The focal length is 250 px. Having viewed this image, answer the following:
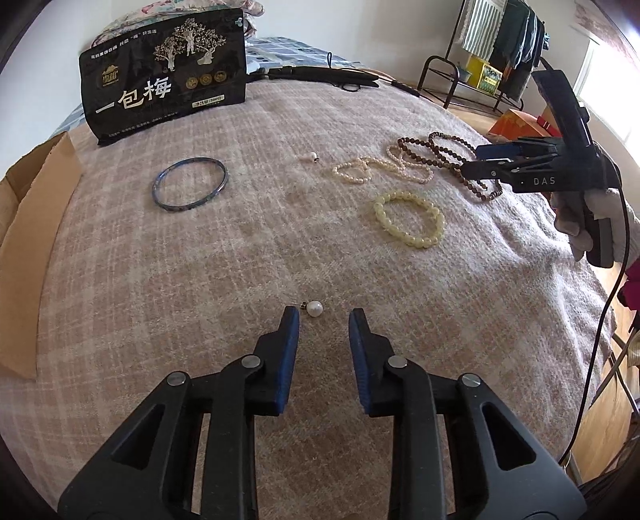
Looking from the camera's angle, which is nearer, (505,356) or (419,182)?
(505,356)

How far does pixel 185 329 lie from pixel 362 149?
0.226 meters

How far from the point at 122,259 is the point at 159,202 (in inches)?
2.22

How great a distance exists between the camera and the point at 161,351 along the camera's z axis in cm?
10.7

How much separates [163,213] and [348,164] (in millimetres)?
165

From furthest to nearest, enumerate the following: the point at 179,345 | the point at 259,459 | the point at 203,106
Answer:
the point at 203,106
the point at 179,345
the point at 259,459

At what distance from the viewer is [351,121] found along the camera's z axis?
0.281m

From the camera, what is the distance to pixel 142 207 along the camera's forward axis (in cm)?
16.2

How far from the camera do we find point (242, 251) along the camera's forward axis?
5.96 inches

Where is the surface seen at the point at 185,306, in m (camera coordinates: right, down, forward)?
(-0.078, 0.031, 0.124)

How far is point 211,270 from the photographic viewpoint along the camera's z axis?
14.0 cm

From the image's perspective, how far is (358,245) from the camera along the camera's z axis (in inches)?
6.53

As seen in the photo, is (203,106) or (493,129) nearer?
(203,106)

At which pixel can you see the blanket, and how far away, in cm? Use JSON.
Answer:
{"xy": [200, 280], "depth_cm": 13.6}

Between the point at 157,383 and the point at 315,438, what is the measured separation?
3.46 inches

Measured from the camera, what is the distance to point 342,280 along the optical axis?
14.9 centimetres

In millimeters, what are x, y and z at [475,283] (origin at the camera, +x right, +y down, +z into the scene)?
(118, 24, 161)

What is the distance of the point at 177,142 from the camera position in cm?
21.9
